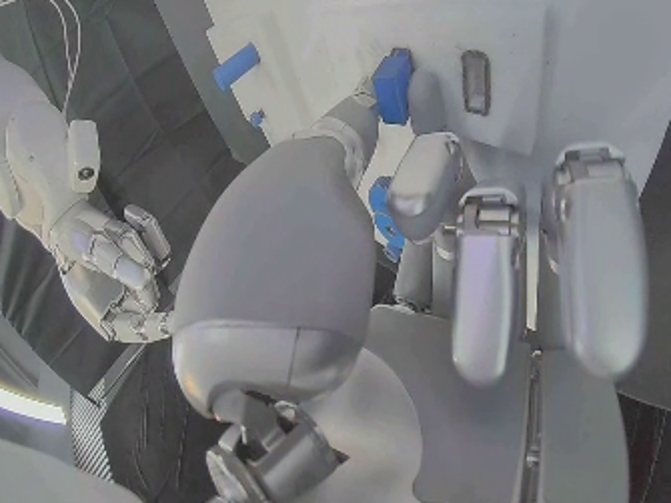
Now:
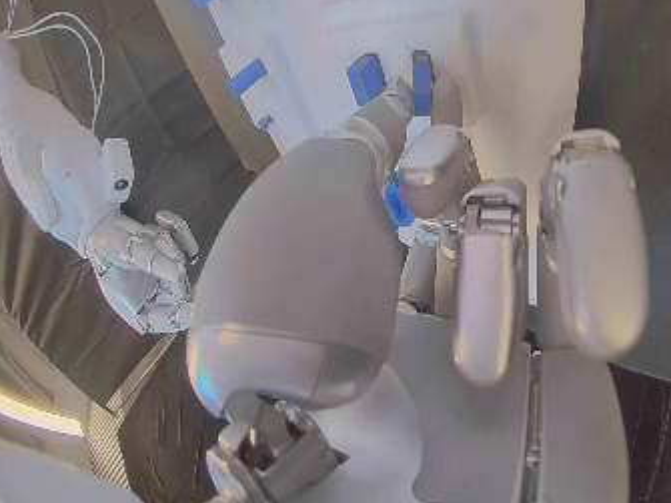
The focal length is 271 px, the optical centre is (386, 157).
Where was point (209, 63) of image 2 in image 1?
[197, 45]
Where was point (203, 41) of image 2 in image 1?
[190, 19]
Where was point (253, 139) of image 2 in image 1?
[244, 132]
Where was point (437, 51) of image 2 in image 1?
[501, 54]
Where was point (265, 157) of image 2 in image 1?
[256, 150]
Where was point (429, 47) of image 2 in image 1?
[489, 47]
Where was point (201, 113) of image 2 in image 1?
[190, 98]
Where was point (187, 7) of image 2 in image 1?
out of view
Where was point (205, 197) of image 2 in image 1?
[192, 186]
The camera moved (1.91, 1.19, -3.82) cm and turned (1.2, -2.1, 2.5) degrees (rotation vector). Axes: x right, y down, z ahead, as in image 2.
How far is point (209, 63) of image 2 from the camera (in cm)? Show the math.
Match in image 1: (197, 45)
Lens distortion: too large to triangulate
Depth ≈ 42.8 cm
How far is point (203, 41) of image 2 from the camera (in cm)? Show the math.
Match in image 1: (190, 19)
Lens distortion: too large to triangulate
Depth ≈ 39.1 cm
